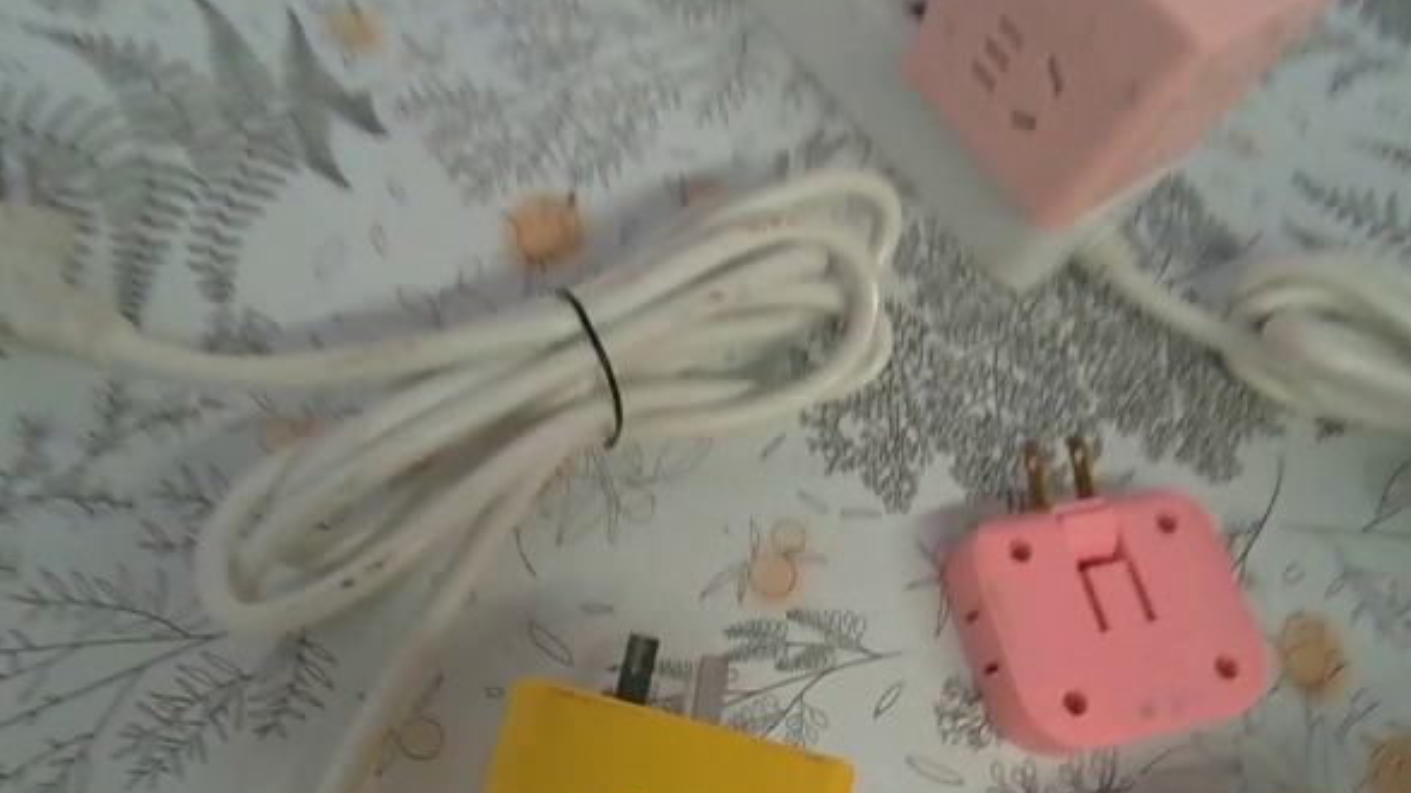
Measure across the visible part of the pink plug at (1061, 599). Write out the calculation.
True size ≈ 6.8 cm
Edge pixels: (959, 629), (1227, 553)
Apparent size = √((1227 - 959)² + (629 - 553)²) = 279 px
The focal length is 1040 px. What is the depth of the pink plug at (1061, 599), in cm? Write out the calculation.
Depth = focal length × true size / apparent size = 1040 × 6.8 / 279 = 25.3 cm
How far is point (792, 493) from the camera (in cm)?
25.4
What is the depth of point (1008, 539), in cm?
23.9
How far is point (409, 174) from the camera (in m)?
0.270
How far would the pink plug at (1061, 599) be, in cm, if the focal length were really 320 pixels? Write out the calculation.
Depth = focal length × true size / apparent size = 320 × 6.8 / 279 = 7.8 cm
